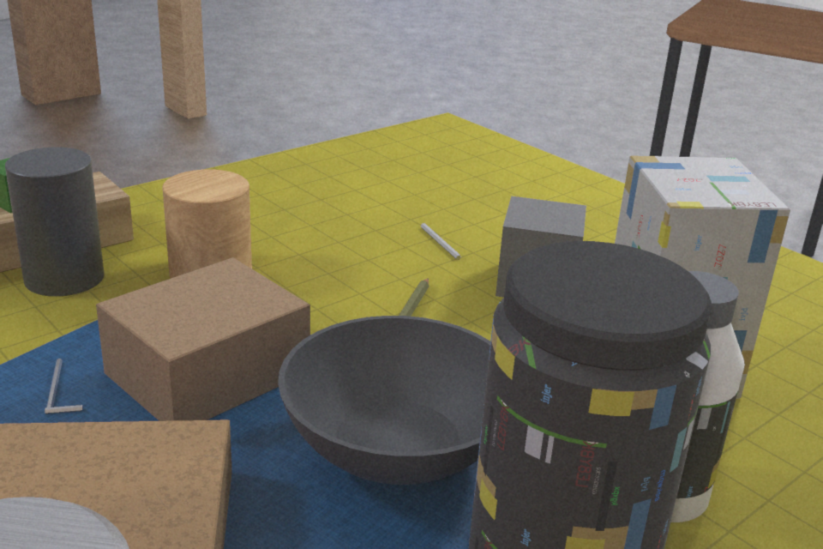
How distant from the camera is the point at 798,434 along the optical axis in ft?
1.706

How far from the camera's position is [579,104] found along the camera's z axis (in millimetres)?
3059

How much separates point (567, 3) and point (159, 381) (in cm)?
427.9

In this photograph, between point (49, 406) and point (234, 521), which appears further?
point (49, 406)

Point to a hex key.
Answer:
(52, 395)

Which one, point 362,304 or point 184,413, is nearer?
point 184,413

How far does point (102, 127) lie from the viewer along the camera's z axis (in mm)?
2636

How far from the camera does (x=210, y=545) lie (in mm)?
377

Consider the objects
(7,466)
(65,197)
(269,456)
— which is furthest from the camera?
(65,197)

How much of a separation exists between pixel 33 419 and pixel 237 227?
182 millimetres

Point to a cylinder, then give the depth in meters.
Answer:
(56,220), 0.586 meters

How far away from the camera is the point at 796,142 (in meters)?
2.830

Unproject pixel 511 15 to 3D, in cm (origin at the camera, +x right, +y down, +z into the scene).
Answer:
(44.5, -115.5, 417.6)

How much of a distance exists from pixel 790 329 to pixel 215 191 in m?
0.389

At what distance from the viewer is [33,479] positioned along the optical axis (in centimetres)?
40.6

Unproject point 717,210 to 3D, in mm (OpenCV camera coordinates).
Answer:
(159, -33, 488)

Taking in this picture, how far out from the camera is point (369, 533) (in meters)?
0.433

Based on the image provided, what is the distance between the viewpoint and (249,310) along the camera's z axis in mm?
514

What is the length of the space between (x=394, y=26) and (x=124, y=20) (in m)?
1.081
